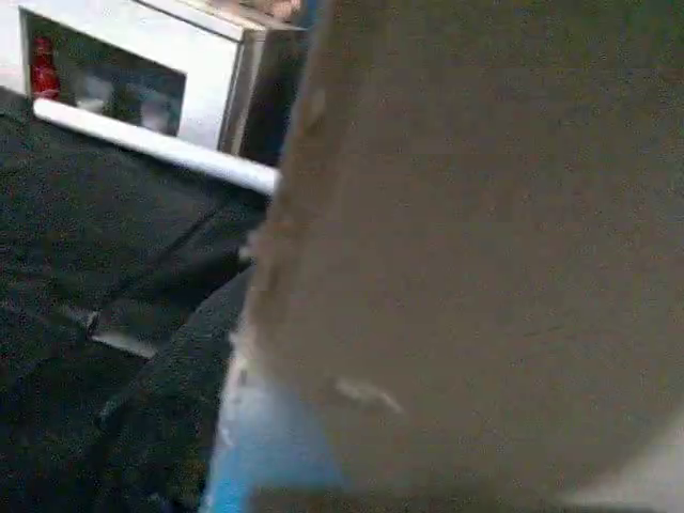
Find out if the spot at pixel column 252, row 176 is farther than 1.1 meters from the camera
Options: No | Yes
No
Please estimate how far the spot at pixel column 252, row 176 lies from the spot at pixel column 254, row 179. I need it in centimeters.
0.4 centimeters.
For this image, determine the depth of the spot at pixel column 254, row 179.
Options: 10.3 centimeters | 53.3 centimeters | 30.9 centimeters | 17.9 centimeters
53.3 centimeters
